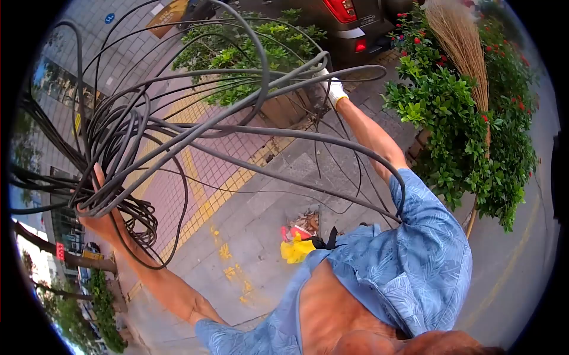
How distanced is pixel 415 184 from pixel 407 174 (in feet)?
0.098

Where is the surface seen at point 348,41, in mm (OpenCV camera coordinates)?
(518, -1165, 1183)

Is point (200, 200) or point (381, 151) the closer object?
point (381, 151)

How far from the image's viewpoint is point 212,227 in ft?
6.469

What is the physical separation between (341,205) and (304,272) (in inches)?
50.27

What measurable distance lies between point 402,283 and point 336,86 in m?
0.528

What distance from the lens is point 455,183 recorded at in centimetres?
55.1

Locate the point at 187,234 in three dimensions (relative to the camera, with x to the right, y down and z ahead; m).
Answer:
(-1.394, 0.787, 2.154)

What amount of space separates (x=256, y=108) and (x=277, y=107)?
5.745 feet

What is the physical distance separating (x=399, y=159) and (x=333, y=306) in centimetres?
31.9

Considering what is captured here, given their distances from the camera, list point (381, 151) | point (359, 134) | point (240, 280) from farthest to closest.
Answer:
point (240, 280) → point (359, 134) → point (381, 151)

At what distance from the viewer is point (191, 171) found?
239.1 centimetres

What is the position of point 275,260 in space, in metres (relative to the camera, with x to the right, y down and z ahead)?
(-0.131, 0.812, 1.644)

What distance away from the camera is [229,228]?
1.900 meters

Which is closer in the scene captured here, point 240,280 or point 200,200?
point 240,280

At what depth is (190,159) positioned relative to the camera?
2.515 m

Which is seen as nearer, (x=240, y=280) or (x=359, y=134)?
(x=359, y=134)

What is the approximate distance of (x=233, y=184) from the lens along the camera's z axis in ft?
6.488

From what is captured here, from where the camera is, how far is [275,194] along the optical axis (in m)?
1.843

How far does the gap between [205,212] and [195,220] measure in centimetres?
23.5

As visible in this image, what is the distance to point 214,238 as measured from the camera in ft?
6.295

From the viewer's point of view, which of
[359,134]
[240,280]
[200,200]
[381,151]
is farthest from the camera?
[200,200]

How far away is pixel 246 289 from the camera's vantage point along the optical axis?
1.673 m
